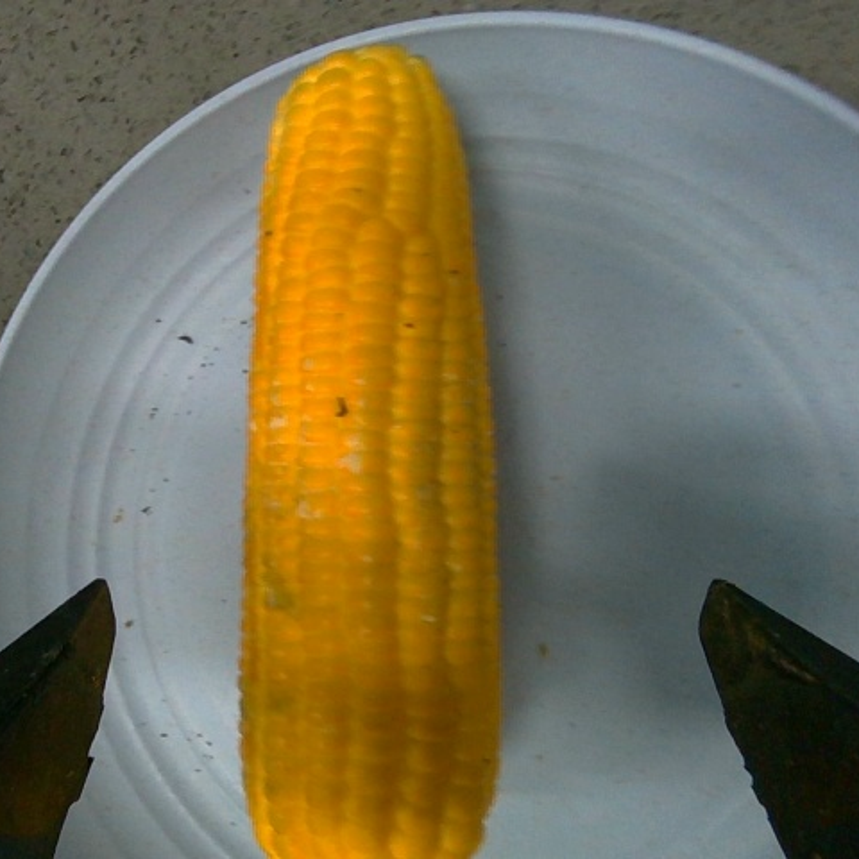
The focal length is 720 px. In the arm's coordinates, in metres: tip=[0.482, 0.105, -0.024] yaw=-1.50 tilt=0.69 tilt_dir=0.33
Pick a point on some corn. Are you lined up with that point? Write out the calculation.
Corn: at (367, 663)
Going straight down, the gripper lands at: (405, 589)
Offset right in the picture ≈ -0.006 m
Offset up in the picture ≈ -0.012 m
Picture right, in the arm's axes = (cos(yaw), sin(yaw)) = (cos(-1.50), sin(-1.50)) = (0.071, -0.997)
Picture up, in the arm's axes = (-sin(yaw), cos(yaw)) = (0.997, 0.071)
Move = offset right × picture right + offset up × picture up = -0.006 × (0.071, -0.997) + (-0.012) × (0.997, 0.071) = (-0.012, 0.005) m
New position = tip + move = (0.482, 0.105) + (-0.012, 0.005) = (0.470, 0.110) m
Length of the move = √((-0.012)² + 0.005²) = 0.013 m
Lined up (within 0.02 m)? 0.013 < 0.02, so yes
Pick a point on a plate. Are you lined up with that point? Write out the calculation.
Plate: at (689, 219)
Going straight down, the gripper lands at: (405, 589)
Offset right in the picture ≈ 0.057 m
Offset up in the picture ≈ 0.076 m
Picture right, in the arm's axes = (cos(yaw), sin(yaw)) = (cos(-1.50), sin(-1.50)) = (0.071, -0.997)
Picture up, in the arm's axes = (-sin(yaw), cos(yaw)) = (0.997, 0.071)
Move = offset right × picture right + offset up × picture up = 0.057 × (0.071, -0.997) + 0.076 × (0.997, 0.071) = (0.080, -0.051) m
New position = tip + move = (0.482, 0.105) + (0.080, -0.051) = (0.562, 0.054) m
Length of the move = √(0.080² + (-0.051)²) = 0.095 m
Lined up (within 0.02 m)? 0.095 ≥ 0.02, so no
